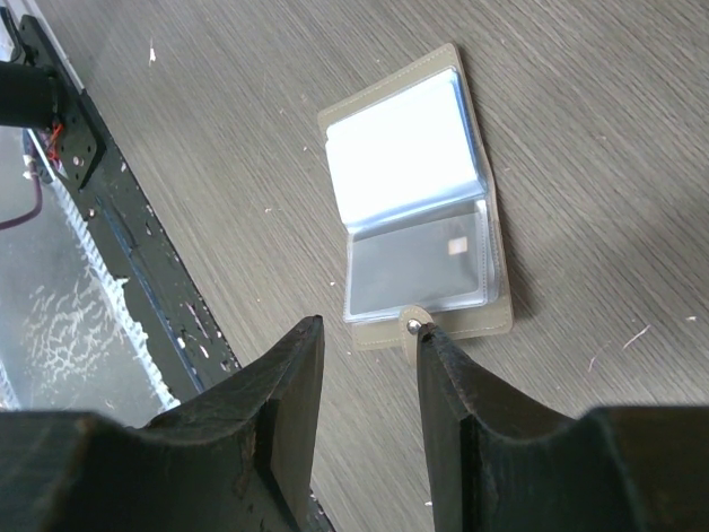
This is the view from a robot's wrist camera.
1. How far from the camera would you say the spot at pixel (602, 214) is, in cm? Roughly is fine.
About 23 centimetres
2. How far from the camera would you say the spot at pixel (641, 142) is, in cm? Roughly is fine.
About 22 centimetres
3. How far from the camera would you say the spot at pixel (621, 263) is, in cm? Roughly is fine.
About 23 centimetres
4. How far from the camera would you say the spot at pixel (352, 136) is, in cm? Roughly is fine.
About 30 centimetres
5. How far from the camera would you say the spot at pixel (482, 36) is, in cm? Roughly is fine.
About 26 centimetres
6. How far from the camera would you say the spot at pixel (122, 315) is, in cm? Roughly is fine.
About 51 centimetres
